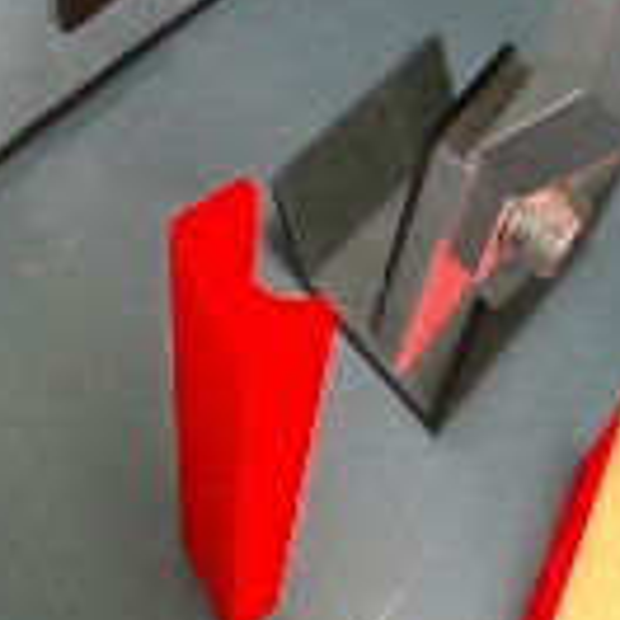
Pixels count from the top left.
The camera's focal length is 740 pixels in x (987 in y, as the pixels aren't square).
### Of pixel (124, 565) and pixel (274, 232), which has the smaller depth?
pixel (124, 565)

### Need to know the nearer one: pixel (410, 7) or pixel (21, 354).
pixel (21, 354)

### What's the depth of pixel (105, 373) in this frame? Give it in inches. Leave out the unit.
13

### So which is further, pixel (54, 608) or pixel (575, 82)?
pixel (54, 608)

